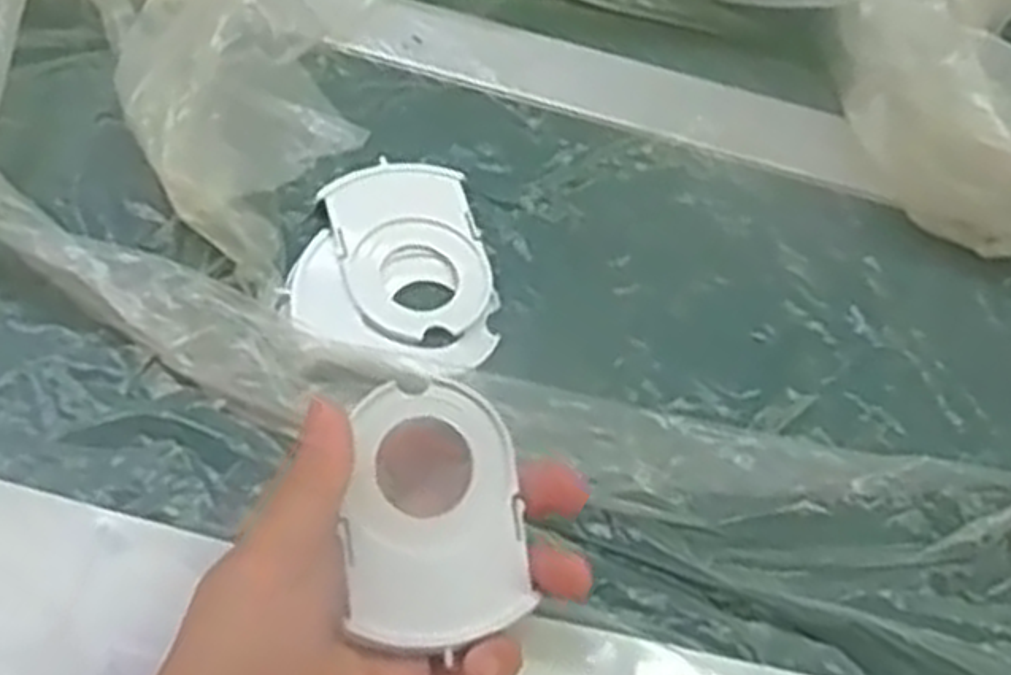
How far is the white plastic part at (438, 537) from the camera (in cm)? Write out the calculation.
Edges: (445, 381), (445, 661)
Real span ≈ 8.4 cm
Span in the image = 661 − 381 = 280 px
Focal length ≈ 1220 px
Depth = focal length × real span ÷ span in the image = 1220 × 8.4 ÷ 280 = 36.6 cm
